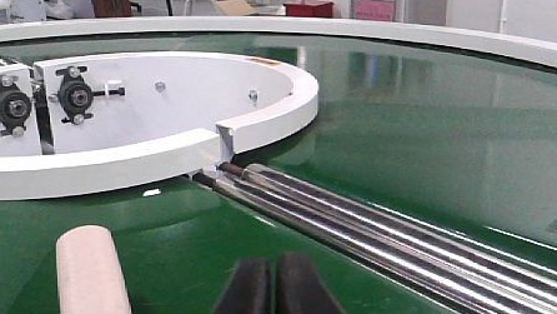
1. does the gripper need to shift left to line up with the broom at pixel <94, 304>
Yes.
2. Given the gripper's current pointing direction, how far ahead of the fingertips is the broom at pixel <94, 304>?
200 mm.
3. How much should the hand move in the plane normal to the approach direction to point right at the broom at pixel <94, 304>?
98 mm left; 142 mm down.
